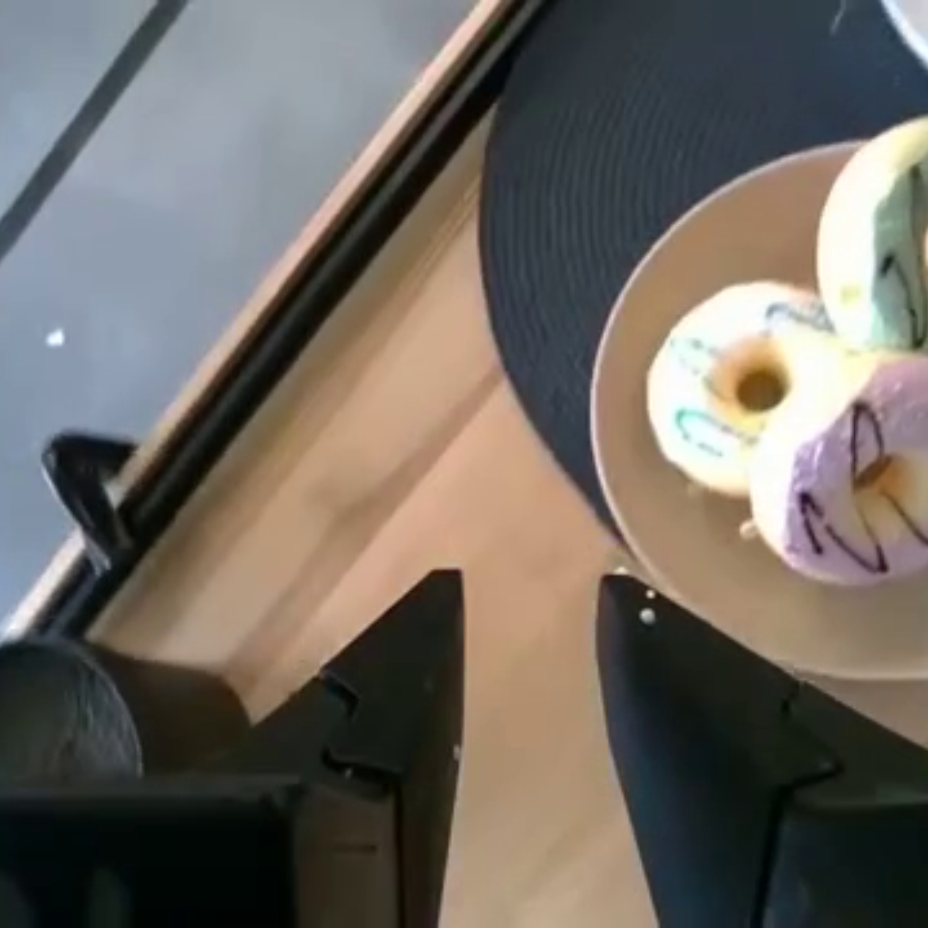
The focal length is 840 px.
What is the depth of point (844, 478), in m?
0.270
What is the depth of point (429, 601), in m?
0.094
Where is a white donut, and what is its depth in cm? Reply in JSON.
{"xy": [717, 372], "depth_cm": 31.4}
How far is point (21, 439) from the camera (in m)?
1.603
